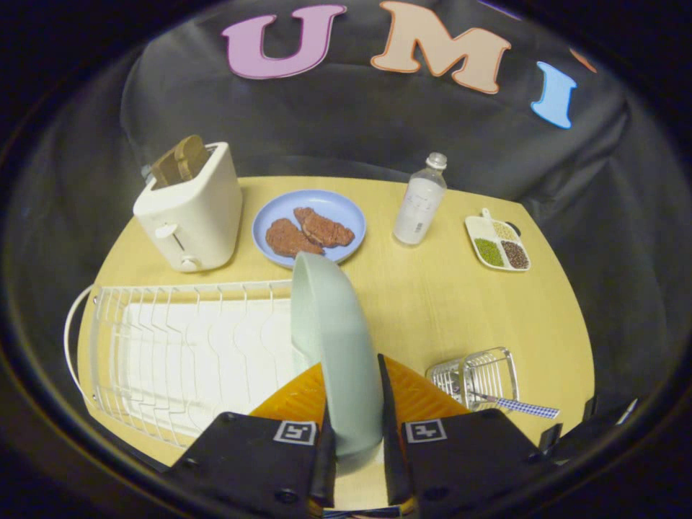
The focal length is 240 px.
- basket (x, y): (477, 375)
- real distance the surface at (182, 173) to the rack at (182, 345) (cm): 28.4
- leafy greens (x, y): leafy greens not found
